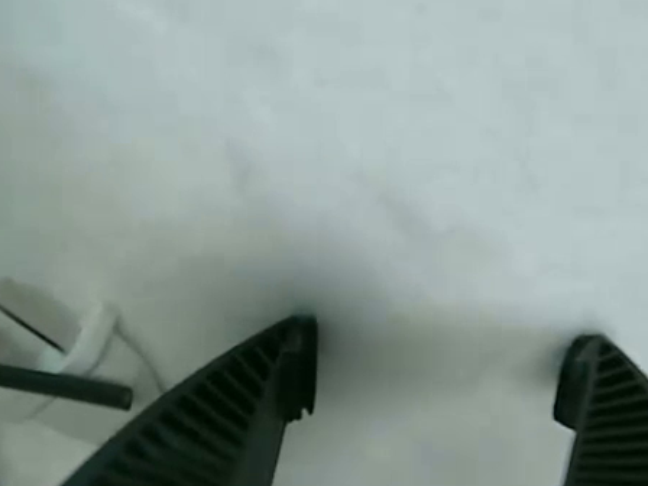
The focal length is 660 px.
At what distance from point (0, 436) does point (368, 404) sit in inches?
3.66

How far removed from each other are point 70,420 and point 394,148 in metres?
0.095

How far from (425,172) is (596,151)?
34 mm

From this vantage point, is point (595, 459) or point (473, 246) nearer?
point (595, 459)

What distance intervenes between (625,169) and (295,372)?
7.7 centimetres

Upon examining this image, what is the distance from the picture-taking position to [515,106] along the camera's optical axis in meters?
0.128

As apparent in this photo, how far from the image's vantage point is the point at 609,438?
10.1 centimetres

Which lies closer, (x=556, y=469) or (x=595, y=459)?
(x=595, y=459)

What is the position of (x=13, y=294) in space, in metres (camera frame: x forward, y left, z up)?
(0.145, 0.068, -0.011)

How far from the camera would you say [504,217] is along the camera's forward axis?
137 mm

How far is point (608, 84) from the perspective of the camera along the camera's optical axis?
0.124 meters

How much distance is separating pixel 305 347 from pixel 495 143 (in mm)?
55

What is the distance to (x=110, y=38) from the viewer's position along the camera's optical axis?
0.128 meters

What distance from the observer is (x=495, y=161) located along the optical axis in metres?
0.132

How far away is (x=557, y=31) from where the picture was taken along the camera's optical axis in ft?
0.397

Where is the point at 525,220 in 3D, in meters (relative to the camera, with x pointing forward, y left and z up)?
(0.137, -0.042, 0.005)

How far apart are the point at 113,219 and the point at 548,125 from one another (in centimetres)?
9.3

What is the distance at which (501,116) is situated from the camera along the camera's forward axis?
129 millimetres

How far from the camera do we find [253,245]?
0.473 feet

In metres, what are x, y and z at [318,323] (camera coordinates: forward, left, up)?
(0.151, 0.001, -0.019)
